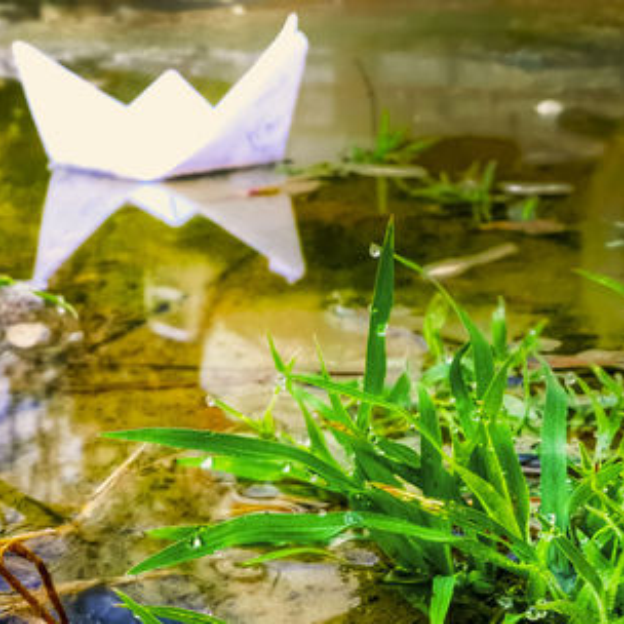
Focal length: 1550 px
**Say how far the green grass blade at (x=239, y=450) is from the floating debris at (x=469, y=261).**
about 0.290 m

**I want to know how far the floating debris at (x=469, y=261) is from the camera.**
about 0.791 m

**what is distance of the green grass blade at (x=239, y=450) to the camera**
about 0.546 m

